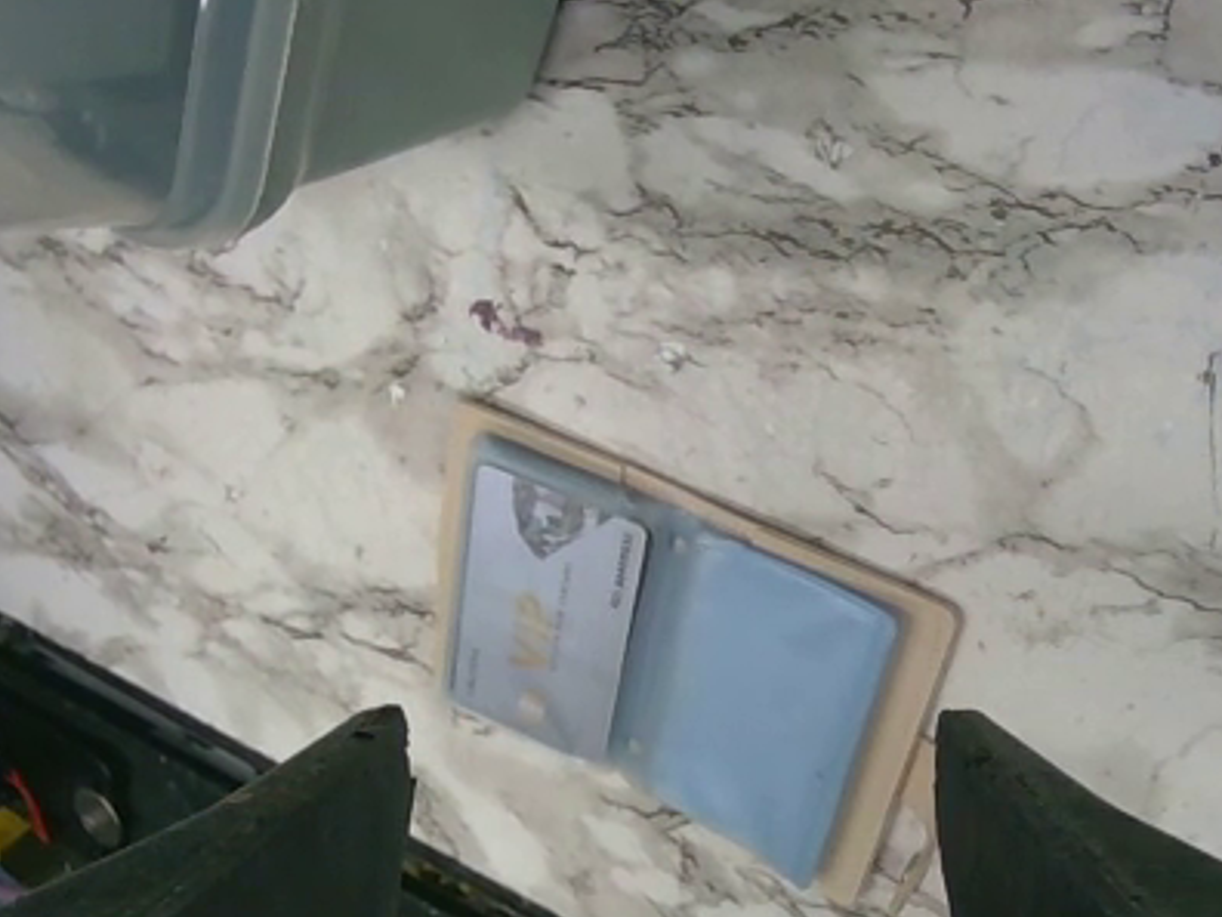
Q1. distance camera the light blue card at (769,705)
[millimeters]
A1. 336 millimeters

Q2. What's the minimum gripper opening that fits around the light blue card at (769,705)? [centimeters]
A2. 7.1 centimeters

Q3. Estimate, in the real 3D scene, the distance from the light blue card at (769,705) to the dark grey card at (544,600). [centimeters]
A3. 7.3 centimeters

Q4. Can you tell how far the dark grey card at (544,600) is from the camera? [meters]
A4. 0.354 meters

